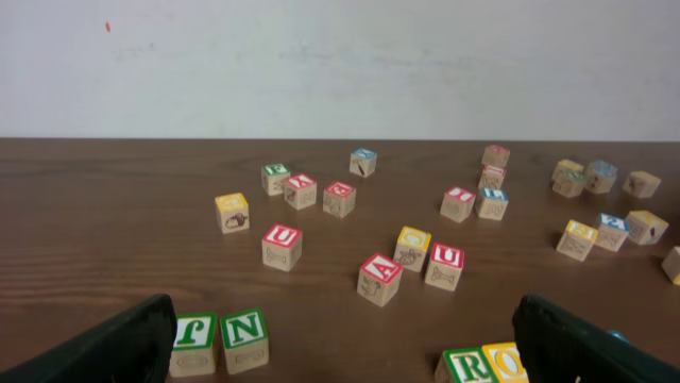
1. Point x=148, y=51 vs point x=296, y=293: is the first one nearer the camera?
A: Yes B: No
B: No
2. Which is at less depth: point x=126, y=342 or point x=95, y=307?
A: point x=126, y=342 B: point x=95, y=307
A: point x=126, y=342
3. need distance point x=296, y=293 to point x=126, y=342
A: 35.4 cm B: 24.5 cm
B: 24.5 cm
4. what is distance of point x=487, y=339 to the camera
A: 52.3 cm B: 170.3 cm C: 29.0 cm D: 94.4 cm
C: 29.0 cm
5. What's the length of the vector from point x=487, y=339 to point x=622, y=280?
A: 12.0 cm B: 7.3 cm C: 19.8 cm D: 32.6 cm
C: 19.8 cm
